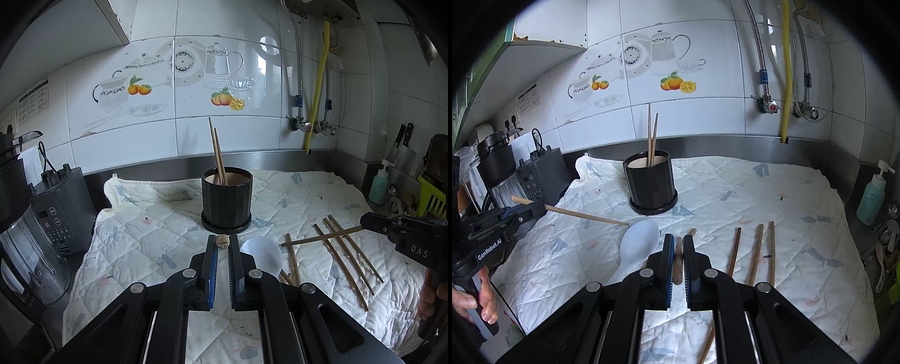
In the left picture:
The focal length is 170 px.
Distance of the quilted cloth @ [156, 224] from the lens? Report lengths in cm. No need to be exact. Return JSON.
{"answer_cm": 38}
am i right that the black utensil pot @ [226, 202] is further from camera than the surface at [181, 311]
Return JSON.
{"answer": true}
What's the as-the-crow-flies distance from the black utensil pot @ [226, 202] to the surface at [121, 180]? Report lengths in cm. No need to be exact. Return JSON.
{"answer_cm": 30}
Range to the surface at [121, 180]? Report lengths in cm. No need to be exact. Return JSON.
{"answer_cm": 41}
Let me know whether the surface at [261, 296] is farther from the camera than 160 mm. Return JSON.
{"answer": false}
